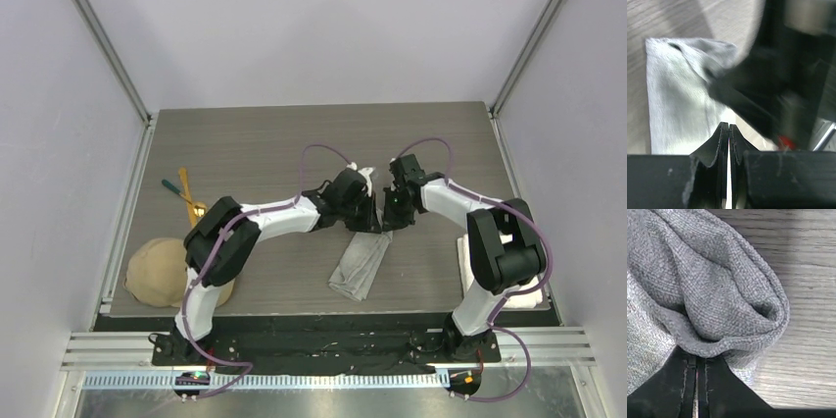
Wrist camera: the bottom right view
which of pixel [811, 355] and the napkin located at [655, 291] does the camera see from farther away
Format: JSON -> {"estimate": "pixel [811, 355]"}
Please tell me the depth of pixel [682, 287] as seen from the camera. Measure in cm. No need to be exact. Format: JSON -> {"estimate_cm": 12}
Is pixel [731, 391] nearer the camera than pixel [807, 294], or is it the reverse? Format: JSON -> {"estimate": "pixel [731, 391]"}
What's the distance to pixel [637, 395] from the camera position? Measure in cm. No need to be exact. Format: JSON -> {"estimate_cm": 9}
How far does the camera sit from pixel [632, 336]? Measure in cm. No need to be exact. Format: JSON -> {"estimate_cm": 14}
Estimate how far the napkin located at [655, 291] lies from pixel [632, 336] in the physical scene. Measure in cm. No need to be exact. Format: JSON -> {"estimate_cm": 3}
